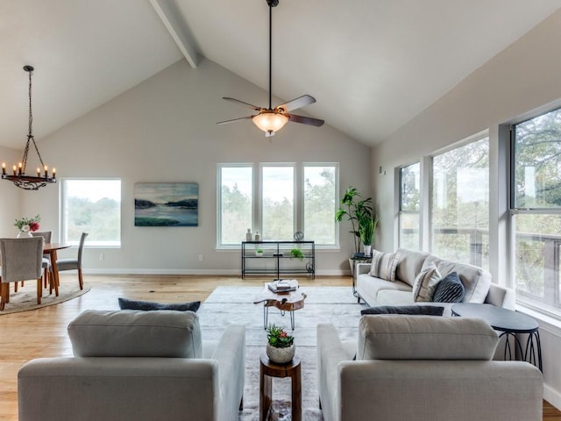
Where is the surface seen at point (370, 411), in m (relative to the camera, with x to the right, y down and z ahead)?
(0.37, 0.83, 1.15)

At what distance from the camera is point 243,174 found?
5.97 m

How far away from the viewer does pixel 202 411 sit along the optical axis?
3.87 ft

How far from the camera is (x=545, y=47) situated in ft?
6.53

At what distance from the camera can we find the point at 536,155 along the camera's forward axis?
2.23 metres

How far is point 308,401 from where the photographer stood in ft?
6.59

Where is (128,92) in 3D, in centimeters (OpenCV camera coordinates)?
(-319, -247, 588)

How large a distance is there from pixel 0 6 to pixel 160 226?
12.6 ft

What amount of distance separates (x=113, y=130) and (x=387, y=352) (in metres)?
6.56

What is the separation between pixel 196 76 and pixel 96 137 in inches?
97.0

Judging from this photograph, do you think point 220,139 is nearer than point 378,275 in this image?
No

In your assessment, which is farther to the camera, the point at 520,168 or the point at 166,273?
the point at 166,273

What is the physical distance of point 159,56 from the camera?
17.7 feet

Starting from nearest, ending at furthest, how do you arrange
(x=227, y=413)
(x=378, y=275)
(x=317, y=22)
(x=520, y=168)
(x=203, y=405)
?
(x=203, y=405) < (x=227, y=413) < (x=520, y=168) < (x=317, y=22) < (x=378, y=275)

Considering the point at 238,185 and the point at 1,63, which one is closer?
the point at 1,63

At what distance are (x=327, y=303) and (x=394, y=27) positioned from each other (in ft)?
11.2

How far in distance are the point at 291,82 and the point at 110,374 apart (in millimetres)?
4694

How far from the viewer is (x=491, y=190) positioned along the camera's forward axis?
261 cm

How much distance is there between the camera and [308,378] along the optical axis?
228 centimetres

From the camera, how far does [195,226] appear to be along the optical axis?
19.4ft

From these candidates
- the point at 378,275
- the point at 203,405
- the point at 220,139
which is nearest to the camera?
the point at 203,405

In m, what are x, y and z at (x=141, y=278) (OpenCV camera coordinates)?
(-2.77, 1.35, 5.58)

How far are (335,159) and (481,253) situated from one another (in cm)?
350
